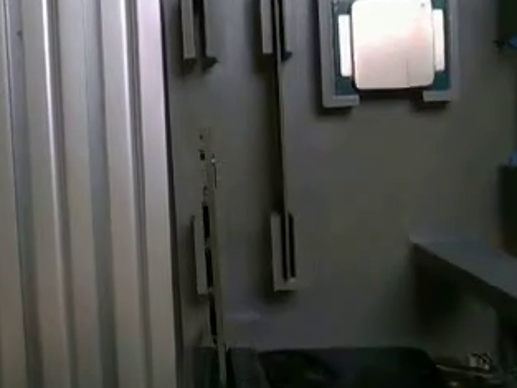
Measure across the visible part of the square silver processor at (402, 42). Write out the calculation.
Physical size ≈ 4.9 cm
Endpoints: (340, 46), (444, 40)
Size in pixels = √((444 − 340)² + (46 − 40)²) = 104 px
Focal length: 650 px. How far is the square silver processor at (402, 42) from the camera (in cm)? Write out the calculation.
Distance from the camera = focal length × physical size / size in pixels = 650 × 4.9 / 104 = 30.6 cm
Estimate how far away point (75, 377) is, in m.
0.342
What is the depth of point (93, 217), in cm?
33.6
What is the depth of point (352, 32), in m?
0.304
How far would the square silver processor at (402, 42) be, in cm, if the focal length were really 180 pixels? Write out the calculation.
Distance from the camera = focal length × physical size / size in pixels = 180 × 4.9 / 104 = 8.5 cm
